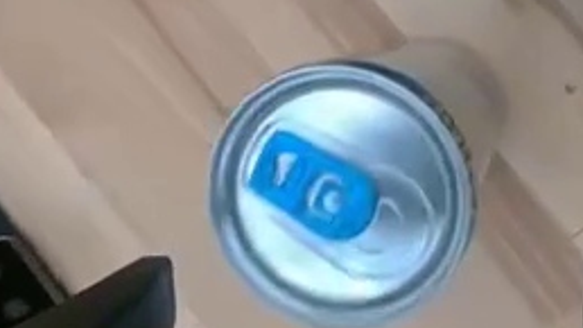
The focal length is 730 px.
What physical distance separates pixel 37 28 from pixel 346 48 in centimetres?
13.3

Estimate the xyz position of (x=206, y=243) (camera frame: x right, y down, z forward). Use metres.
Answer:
(-0.034, 0.032, 0.302)

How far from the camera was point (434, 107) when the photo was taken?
0.13 metres

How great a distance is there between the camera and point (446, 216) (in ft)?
0.45

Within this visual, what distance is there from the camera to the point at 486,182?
0.26m

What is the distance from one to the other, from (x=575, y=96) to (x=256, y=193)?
0.15 m

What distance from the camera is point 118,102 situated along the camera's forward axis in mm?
302

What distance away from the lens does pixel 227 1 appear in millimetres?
279

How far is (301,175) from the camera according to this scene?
0.14 meters

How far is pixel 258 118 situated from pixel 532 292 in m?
0.16

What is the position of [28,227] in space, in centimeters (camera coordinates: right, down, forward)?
(-11.7, 2.8, 32.9)

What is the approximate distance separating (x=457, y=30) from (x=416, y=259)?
0.453ft

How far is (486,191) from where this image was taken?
0.26 metres

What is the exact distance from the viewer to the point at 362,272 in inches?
5.53

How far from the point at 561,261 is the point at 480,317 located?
0.04 metres

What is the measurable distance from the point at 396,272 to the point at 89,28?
205mm

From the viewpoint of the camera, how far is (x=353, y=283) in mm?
141

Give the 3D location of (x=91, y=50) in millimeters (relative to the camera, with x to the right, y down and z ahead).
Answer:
(-81, -46, 301)
